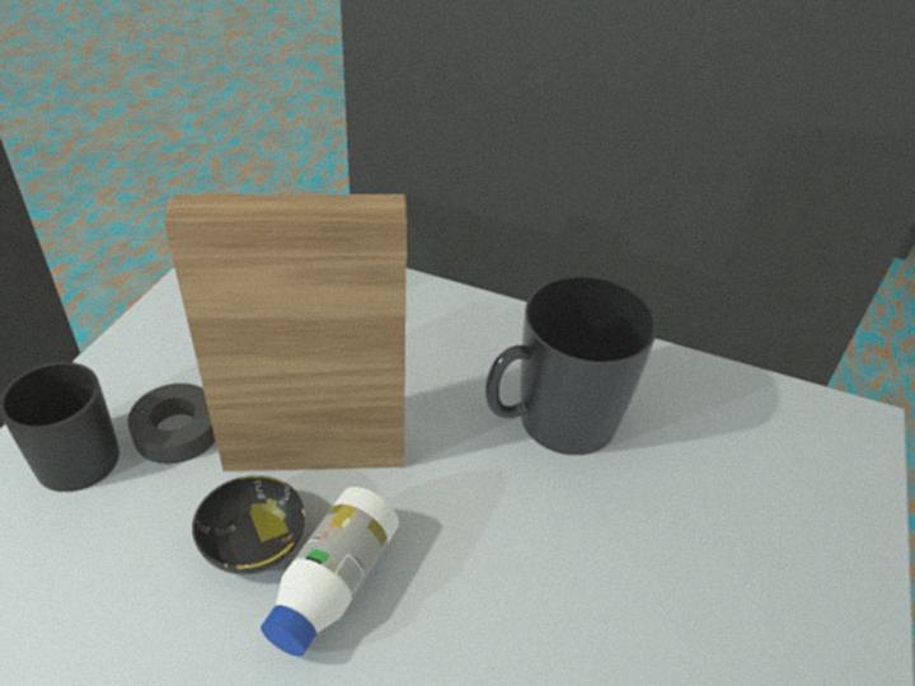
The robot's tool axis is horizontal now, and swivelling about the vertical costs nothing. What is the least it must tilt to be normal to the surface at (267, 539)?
Approximately 90°
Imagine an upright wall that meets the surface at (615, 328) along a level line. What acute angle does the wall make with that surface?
Approximately 4°
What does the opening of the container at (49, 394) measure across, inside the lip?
Approximately 6 cm
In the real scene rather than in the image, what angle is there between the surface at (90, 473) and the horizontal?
Approximately 87°
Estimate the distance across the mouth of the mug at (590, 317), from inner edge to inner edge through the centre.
Approximately 9 cm
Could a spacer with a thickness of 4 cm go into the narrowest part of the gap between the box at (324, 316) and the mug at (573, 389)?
Yes
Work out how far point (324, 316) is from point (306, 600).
Approximately 17 cm
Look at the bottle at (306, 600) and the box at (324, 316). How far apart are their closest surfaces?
Approximately 4 cm
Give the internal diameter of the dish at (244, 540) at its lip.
Approximately 7 cm
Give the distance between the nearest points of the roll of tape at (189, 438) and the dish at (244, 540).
Approximately 5 cm
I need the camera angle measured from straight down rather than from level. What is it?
Approximately 47°
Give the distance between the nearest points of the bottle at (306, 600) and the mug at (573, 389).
Approximately 11 cm
